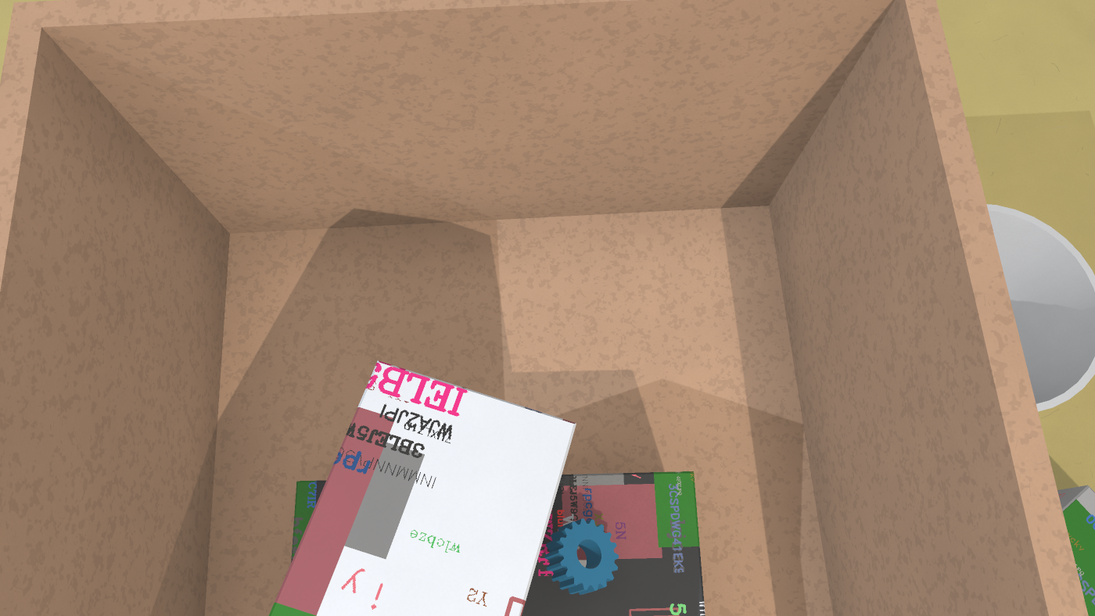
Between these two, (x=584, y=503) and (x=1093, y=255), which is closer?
(x=584, y=503)

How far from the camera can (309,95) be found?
30.8cm

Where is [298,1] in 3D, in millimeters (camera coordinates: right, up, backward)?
(-81, 100, -267)

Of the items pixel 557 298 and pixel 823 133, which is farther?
pixel 557 298

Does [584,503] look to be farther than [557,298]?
No

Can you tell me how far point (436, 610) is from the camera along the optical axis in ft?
0.77

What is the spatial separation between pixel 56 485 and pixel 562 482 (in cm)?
17.3

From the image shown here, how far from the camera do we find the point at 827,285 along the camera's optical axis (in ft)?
1.15

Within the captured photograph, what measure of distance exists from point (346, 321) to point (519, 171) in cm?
11.6

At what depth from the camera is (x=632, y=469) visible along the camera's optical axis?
386 mm

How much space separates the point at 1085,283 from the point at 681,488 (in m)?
0.19

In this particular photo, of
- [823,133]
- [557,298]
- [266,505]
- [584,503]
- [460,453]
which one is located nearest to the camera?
[460,453]

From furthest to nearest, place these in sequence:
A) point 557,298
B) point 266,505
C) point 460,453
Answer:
point 557,298, point 266,505, point 460,453

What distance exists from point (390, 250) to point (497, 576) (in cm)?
21.9

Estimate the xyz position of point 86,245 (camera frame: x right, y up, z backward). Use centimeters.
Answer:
(-15.9, 2.1, -28.3)

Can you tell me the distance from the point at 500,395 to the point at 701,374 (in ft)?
0.32

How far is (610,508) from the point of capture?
31.7cm

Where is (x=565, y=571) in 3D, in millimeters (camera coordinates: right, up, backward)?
(7, -94, -291)

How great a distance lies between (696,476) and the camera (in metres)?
0.39

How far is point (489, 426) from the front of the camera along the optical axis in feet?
0.86

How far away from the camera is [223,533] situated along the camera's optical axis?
1.232ft

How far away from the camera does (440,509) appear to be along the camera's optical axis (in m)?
0.25

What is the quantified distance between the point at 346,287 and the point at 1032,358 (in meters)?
0.32
